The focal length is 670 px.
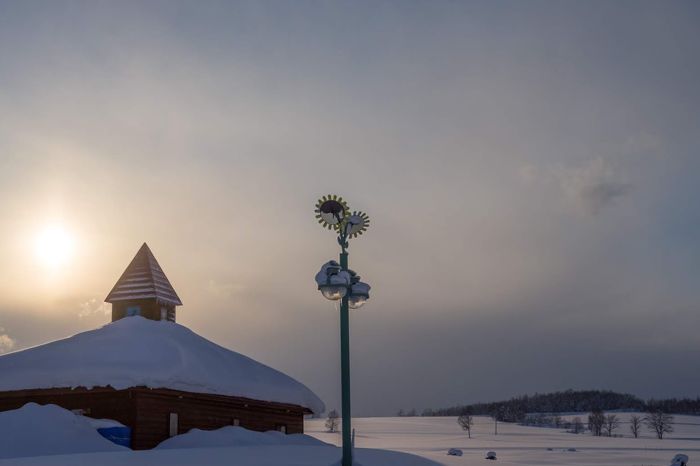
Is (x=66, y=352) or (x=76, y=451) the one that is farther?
(x=66, y=352)

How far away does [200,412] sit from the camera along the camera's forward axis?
2387cm

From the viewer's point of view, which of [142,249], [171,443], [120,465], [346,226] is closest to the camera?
[120,465]

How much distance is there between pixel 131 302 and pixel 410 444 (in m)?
40.7

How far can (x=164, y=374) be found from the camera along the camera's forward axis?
837 inches

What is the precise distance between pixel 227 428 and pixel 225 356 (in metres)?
4.68

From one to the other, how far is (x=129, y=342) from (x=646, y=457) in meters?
24.7

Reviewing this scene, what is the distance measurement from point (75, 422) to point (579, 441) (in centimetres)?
5532

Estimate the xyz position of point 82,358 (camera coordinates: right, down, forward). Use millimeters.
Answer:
(-9027, 4251, 22177)

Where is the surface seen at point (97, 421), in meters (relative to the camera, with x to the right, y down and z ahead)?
(-7.95, 5.97, 20.72)

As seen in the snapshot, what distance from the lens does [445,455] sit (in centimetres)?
2176

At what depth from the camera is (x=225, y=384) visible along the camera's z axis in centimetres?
2368

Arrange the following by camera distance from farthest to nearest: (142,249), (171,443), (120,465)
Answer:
1. (142,249)
2. (171,443)
3. (120,465)

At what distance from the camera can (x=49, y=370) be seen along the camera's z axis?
849 inches

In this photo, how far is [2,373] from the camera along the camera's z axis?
73.4 ft

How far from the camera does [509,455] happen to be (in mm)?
36826

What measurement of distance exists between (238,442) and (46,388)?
6510mm

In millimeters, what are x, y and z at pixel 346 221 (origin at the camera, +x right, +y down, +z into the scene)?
(-94, -276, 16623)

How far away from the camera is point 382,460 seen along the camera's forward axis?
17.5 meters

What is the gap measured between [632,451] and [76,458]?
38.9 meters

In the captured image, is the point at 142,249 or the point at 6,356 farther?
the point at 142,249

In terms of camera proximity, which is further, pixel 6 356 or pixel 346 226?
pixel 6 356

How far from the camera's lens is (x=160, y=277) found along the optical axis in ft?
110
